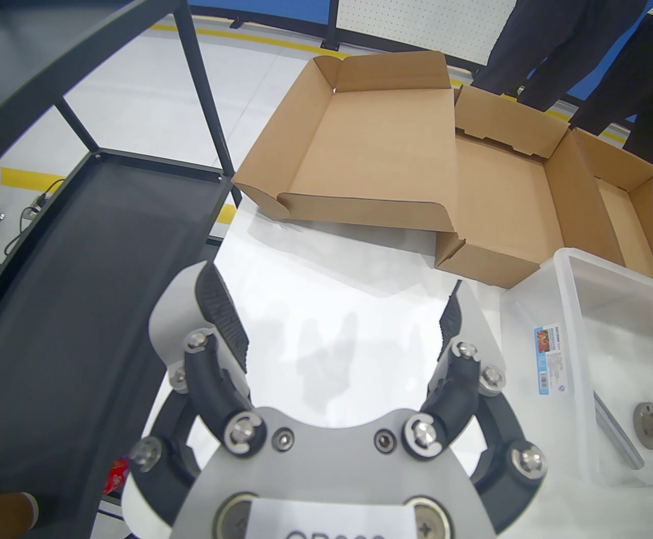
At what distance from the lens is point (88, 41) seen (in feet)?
0.69

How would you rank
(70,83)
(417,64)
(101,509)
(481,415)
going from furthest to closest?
(101,509) > (417,64) > (70,83) > (481,415)

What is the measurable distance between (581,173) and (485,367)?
452 mm

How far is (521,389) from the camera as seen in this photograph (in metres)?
0.22

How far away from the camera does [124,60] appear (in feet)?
4.74

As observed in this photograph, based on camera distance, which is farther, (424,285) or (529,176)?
(529,176)

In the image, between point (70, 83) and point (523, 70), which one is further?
point (523, 70)

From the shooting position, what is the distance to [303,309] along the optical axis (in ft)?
0.90

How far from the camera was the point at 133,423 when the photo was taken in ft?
1.17

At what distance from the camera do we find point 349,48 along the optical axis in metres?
1.52

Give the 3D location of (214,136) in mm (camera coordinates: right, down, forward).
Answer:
(-211, -266, 469)

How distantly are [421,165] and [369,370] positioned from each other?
25.0 centimetres

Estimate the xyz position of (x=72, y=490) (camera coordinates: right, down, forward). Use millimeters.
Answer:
(-363, 317, 306)

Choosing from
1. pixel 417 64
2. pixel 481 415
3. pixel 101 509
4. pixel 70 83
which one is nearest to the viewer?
pixel 481 415

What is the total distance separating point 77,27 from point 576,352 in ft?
1.86

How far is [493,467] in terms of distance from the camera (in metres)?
0.07

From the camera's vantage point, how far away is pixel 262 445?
6.0 centimetres

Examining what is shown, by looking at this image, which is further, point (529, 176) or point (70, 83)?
point (529, 176)

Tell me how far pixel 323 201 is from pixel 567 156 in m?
0.43

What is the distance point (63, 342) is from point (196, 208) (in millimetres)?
333

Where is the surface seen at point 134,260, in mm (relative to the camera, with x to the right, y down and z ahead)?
(-356, -23, 453)

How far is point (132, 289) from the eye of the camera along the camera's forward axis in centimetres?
43.1

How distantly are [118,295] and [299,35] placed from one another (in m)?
2.02
